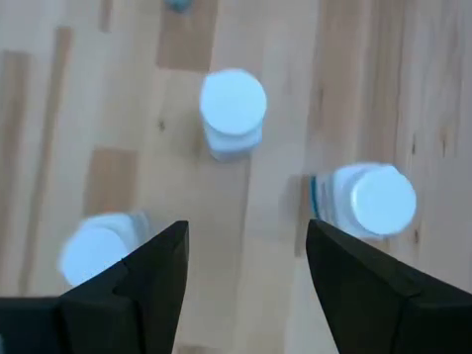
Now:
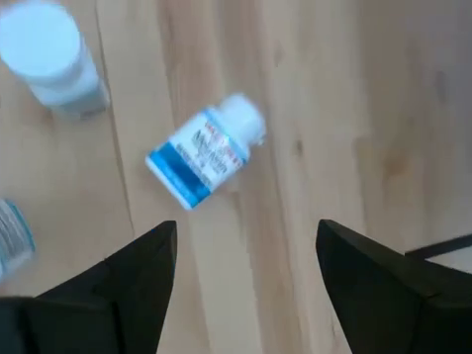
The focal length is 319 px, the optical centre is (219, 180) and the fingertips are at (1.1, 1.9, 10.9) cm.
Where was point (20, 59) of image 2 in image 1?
[215, 115]
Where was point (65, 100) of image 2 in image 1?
[228, 149]
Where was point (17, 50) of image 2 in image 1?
[215, 107]
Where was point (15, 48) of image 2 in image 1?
[214, 105]
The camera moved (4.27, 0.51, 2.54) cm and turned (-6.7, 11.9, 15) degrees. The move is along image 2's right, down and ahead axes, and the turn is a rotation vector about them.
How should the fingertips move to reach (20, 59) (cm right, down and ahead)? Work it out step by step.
In image 1: (215, 115)
Lens distortion: small
With the camera's turn undone = (215, 115) rotated by (6.7, -11.9, -15) degrees = (124, 85)
Shift in x = 124 − 20 = 104 px
Pixels from centre = 124 − 219 = -95 px
Depth = (focal length × move right − pixels from centre × move ahead) / shift = (319 × 4.27 − (-95) × 2.54) / 104 = (1362.13 − (-241.3)) / 104 = 1603.43 / 104 = 15.4 cm
Right of the camera = (x − centre x) × depth / focal length = (20 − 219) × 15.4 / 319 = -9.6 cm
Down from the camera = (y − centre y) × depth / focal length = (59 − 180) × 15.4 / 319 = -5.8 cm
Offset = (right, down, depth) − fingertips = (-9.6, -5.8, 15.4) − (1.1, 1.9, 10.9) = (-10.7, -7.7, 4.5) cm
Would the fingertips close on that exact spot? no
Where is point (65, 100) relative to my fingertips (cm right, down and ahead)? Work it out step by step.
In image 1: (228, 149)
Lens distortion: small
With the camera's turn undone = (228, 149) rotated by (6.7, -11.9, -15) degrees = (148, 118)
Shift in x = 148 − 65 = 83 px
Pixels from centre = 148 − 219 = -71 px
Depth = (focal length × move right − pixels from centre × move ahead) / shift = (319 × 4.27 − (-71) × 2.54) / 83 = (1362.13 − (-180.34)) / 83 = 1542.47 / 83 = 18.6 cm
Right of the camera = (x − centre x) × depth / focal length = (65 − 219) × 18.6 / 319 = -9.0 cm
Down from the camera = (y − centre y) × depth / focal length = (100 − 180) × 18.6 / 319 = -4.7 cm
Offset = (right, down, depth) − fingertips = (-9.0, -4.7, 18.6) − (1.1, 1.9, 10.9) = (-10.1, -6.6, 7.7) cm
Would the fingertips close on that exact spot? no
